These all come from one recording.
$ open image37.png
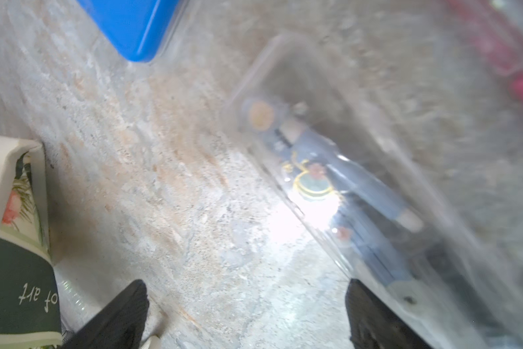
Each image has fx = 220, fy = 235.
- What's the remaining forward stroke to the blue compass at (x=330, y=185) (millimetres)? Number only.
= 22
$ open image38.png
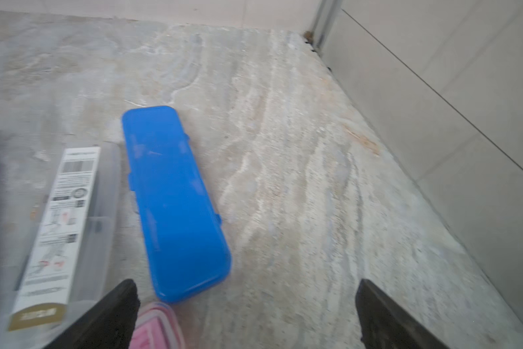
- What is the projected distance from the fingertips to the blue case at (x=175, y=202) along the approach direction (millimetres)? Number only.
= 73
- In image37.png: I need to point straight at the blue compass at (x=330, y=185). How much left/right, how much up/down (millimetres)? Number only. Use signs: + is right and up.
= (38, 35)
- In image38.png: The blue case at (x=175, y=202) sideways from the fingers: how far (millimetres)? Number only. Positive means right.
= -52
